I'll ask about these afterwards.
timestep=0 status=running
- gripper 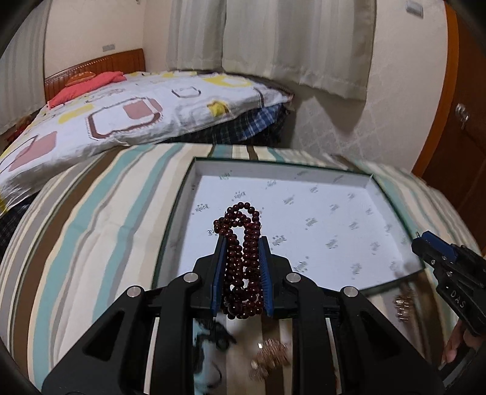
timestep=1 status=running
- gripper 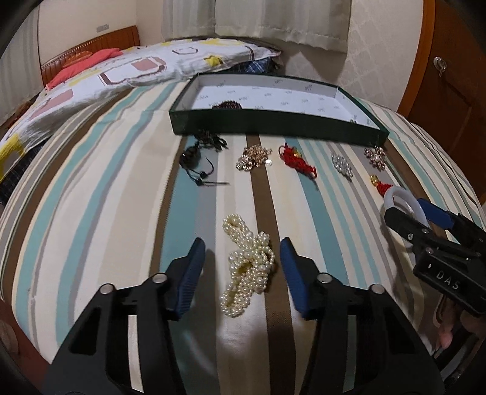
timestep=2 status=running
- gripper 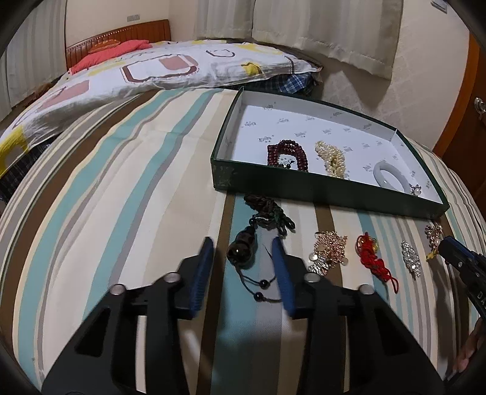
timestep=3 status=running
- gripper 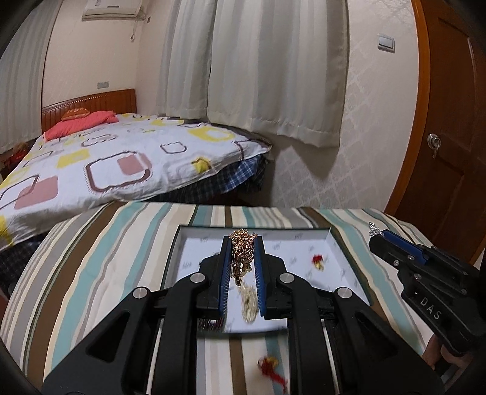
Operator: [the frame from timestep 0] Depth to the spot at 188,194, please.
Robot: Depth: 249 mm.
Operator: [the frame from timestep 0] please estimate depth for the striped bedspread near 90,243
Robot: I'd say 177 mm.
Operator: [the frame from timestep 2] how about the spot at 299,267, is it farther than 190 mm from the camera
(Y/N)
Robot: N
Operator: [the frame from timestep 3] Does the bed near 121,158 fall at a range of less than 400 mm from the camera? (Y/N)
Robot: N
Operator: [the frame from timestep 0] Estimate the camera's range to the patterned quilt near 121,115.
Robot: Close to 467 mm.
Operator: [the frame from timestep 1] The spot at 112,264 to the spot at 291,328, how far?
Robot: They're about 139 mm apart.
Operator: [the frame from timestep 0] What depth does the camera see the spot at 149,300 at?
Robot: It's roughly 65 mm from the lens.
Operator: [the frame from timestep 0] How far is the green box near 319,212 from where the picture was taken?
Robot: Approximately 259 mm.
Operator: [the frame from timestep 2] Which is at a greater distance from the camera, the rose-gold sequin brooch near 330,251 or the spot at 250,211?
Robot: The more distant is the spot at 250,211.
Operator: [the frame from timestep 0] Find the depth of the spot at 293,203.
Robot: Around 269 mm.
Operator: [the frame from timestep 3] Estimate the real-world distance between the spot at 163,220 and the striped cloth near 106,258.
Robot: Around 164 mm, point to point.
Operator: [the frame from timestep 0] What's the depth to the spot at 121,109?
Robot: Roughly 486 mm from the viewpoint.
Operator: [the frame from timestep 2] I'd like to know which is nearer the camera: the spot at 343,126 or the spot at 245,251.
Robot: The nearer one is the spot at 245,251.
